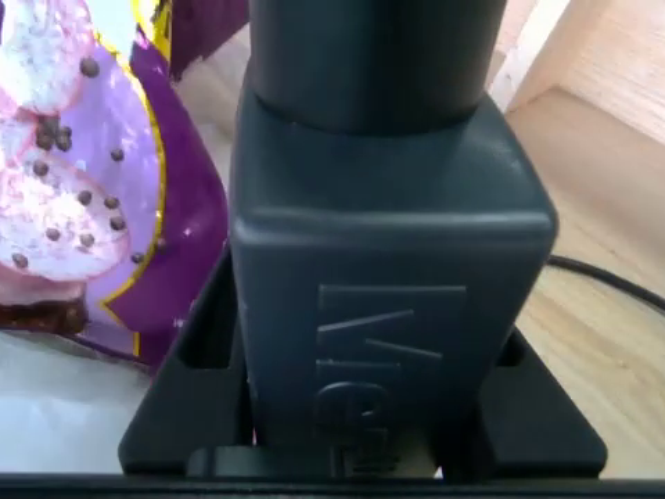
Prompt: Figure out whether point (x=539, y=334) or point (x=480, y=355) is nearer the camera.
A. point (x=480, y=355)
B. point (x=539, y=334)
Response: A

Prompt: Looking at this photo, what's the depth of the bottle at pixel (x=388, y=237)?
A. 79 millimeters
B. 209 millimeters
C. 128 millimeters
D. 49 millimeters
Response: D

Prompt: what is distance of point (x=511, y=453) to the camera
A. 33 millimeters
B. 140 millimeters
C. 68 millimeters
Response: C

Prompt: Depth of point (x=471, y=121) from the viewer?
A. 133 millimeters
B. 61 millimeters
Response: B

